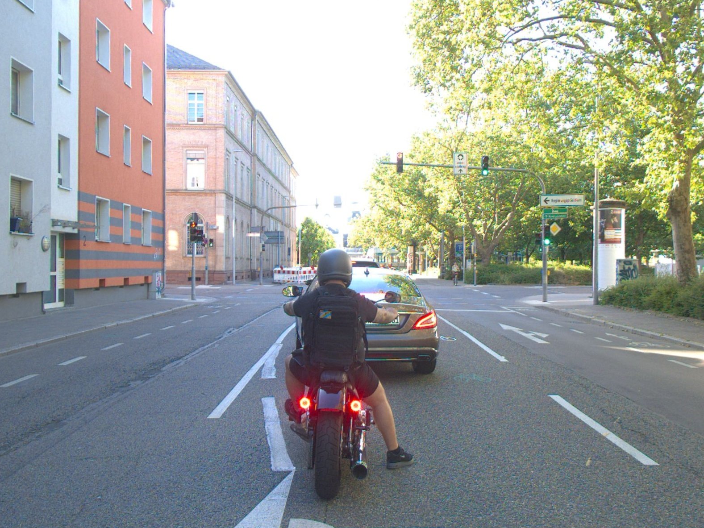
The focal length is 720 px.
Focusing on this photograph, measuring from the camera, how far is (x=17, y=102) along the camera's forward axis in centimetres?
1881

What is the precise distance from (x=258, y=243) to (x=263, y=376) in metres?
54.0

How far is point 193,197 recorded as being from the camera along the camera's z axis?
159 feet

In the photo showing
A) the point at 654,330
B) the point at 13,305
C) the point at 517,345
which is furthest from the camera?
the point at 13,305

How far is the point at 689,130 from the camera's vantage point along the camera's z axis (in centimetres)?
2070

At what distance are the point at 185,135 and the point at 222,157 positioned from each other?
9.53ft

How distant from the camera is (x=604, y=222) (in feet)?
105

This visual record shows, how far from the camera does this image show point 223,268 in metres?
48.4

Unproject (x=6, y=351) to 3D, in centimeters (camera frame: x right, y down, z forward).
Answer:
(-604, 147, 1278)

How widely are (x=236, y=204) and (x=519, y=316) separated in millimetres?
34739

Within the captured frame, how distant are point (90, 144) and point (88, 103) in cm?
121

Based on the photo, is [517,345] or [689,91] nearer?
[517,345]

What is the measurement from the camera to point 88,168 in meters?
22.6

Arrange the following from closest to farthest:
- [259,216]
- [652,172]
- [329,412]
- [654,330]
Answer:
[329,412], [654,330], [652,172], [259,216]

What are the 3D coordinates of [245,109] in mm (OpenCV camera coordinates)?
(-8359, -11642, 57013)

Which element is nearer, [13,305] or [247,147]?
[13,305]

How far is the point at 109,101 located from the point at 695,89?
1808cm

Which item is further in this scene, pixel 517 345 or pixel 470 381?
pixel 517 345

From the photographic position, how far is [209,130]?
4839 centimetres

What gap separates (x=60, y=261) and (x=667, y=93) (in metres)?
17.6

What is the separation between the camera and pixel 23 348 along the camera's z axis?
44.0 ft

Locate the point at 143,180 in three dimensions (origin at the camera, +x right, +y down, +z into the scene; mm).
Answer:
(-8158, -3118, 28472)

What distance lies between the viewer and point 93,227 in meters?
21.8
